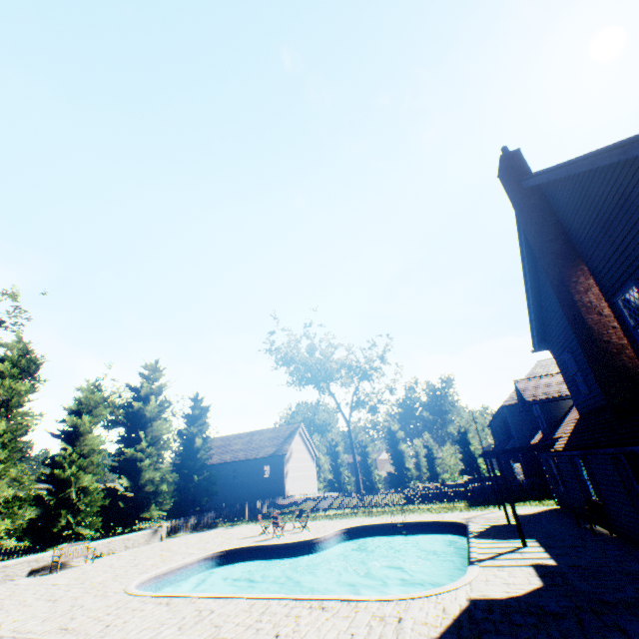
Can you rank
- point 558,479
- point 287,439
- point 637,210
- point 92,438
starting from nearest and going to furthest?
point 637,210 < point 558,479 < point 92,438 < point 287,439

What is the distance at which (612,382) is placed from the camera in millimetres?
7664

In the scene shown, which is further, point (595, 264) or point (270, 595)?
point (270, 595)

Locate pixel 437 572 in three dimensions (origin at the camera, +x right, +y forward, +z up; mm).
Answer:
(6492, 17531, -13888)

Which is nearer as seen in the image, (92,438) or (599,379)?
(599,379)

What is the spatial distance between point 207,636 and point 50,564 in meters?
15.2

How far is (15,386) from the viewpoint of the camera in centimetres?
1733

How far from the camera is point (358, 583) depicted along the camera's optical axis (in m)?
17.4

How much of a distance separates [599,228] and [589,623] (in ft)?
26.8

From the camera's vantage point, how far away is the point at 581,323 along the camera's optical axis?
27.6ft

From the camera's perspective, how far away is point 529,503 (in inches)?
798

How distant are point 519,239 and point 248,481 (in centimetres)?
4245

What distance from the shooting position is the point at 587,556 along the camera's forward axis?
9.56m

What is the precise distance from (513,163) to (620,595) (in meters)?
11.8

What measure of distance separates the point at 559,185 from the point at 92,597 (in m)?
19.6

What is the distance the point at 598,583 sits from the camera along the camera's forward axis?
7.62 meters

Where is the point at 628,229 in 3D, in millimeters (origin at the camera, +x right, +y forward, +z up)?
(6411, 6629, 1875)

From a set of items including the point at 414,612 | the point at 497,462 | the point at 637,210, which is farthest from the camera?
the point at 497,462

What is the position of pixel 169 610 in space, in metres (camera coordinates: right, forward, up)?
(-4.19, 8.90, -8.11)

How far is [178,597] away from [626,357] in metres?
14.2

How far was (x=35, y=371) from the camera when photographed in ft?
62.6

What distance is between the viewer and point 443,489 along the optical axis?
82.1ft

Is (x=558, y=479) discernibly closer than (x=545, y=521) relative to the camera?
No
